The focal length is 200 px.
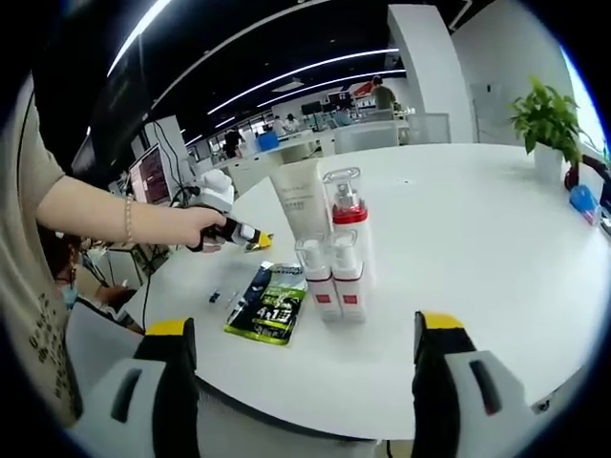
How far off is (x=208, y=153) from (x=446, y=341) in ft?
19.377

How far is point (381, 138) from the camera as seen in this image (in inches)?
41.33

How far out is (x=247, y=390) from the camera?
170mm

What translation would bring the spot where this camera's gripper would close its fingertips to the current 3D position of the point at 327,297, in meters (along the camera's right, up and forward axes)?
(0.014, -0.018, 0.076)

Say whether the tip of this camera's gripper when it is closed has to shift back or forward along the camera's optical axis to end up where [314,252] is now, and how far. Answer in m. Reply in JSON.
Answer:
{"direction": "forward", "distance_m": 0.058}

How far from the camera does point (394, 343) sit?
180mm

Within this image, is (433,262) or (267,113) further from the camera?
(267,113)

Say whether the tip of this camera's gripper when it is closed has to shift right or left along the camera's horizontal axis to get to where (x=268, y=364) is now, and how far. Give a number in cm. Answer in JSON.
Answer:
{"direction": "left", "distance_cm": 5.4}

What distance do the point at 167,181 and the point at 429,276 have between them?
0.759 meters

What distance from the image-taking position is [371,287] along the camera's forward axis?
0.262m

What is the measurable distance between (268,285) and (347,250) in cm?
19.1

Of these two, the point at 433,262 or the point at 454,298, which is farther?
the point at 433,262

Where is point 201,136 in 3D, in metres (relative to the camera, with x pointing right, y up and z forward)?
(-2.850, 2.553, 4.661)

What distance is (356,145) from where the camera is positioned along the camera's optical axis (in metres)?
1.149

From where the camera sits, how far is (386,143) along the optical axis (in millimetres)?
1044

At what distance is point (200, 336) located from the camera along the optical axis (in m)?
0.257

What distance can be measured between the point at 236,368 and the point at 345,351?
139 millimetres

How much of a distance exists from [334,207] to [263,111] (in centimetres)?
584.2

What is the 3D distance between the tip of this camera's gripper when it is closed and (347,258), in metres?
0.062

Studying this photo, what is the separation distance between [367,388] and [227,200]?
35.0 centimetres

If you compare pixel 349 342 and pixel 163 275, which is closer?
pixel 349 342

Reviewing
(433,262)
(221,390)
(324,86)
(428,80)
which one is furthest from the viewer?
(324,86)

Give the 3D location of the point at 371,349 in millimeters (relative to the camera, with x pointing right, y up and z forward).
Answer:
(75, -135, 183)

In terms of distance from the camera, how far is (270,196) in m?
0.763

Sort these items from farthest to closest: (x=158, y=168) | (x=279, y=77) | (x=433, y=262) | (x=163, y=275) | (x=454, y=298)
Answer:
(x=279, y=77) → (x=158, y=168) → (x=163, y=275) → (x=433, y=262) → (x=454, y=298)

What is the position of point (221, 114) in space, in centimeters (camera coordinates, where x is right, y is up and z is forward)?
(-230.4, 314.8, 458.3)

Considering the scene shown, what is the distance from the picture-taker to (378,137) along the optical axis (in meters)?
1.058
